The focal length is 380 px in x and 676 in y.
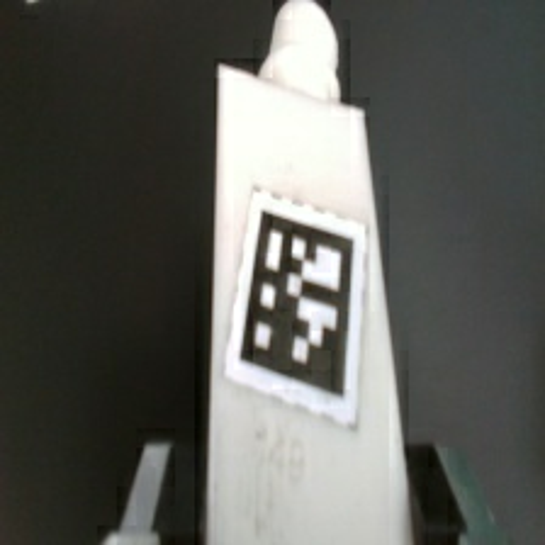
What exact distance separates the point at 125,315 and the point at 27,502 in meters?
0.045

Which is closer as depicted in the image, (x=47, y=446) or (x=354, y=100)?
(x=47, y=446)

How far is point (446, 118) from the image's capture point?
0.184 meters

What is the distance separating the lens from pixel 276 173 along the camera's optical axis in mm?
86

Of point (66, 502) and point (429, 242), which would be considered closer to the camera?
point (66, 502)

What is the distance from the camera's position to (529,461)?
0.150 metres

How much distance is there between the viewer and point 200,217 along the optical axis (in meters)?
0.157

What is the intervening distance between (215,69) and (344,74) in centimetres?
6.1

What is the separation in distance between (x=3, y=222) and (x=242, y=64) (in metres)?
0.103

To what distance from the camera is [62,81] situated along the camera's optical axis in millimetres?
164

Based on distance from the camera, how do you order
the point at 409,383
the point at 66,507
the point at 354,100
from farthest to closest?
the point at 354,100 > the point at 409,383 > the point at 66,507

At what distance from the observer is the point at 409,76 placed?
0.616 feet

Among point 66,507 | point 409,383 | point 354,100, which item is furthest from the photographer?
point 354,100

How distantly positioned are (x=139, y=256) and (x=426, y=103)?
5.39 inches

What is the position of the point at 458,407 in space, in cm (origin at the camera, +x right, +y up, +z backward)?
(7.1, -3.1, -15.1)

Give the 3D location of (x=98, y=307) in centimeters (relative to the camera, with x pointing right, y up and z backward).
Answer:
(-6.6, -0.8, -14.3)

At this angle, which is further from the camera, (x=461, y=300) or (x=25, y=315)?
(x=461, y=300)

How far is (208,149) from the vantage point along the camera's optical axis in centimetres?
16.5

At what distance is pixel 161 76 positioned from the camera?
171mm

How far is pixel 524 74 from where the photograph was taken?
0.648 ft

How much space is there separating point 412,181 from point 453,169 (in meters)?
0.021

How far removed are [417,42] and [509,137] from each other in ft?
0.167

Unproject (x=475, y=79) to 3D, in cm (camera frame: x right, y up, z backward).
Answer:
(9.9, 5.3, -19.2)
